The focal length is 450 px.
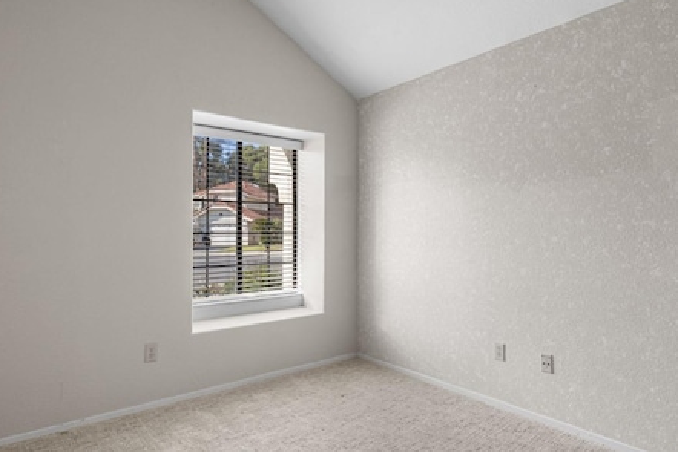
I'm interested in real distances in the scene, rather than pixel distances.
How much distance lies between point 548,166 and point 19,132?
2.86 metres

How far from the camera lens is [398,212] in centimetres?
352

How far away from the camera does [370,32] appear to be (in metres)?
3.12

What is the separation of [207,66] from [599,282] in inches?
106

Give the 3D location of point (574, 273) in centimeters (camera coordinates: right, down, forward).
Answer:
(128, 26, 248)

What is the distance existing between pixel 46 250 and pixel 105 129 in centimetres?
75

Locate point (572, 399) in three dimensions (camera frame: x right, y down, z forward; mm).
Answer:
(1281, 951, 2494)

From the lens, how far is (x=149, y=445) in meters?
2.32

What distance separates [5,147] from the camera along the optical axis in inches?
90.0

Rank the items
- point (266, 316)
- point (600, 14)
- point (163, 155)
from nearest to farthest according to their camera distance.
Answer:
point (600, 14), point (163, 155), point (266, 316)

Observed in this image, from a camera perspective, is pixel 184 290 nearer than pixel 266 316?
Yes

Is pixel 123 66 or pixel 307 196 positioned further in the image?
pixel 307 196

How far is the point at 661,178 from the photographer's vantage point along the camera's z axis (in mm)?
2156

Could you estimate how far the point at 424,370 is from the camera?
3.32m

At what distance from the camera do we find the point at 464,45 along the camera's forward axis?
292 centimetres

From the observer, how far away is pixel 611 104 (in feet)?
7.63

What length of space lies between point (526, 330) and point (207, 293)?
2.22 metres

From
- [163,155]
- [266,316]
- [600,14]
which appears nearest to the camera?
[600,14]

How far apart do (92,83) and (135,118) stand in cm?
28

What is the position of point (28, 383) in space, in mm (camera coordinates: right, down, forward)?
(-1638, 832, 2353)

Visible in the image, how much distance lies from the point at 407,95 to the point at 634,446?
2574 mm

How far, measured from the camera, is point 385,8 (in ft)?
9.49
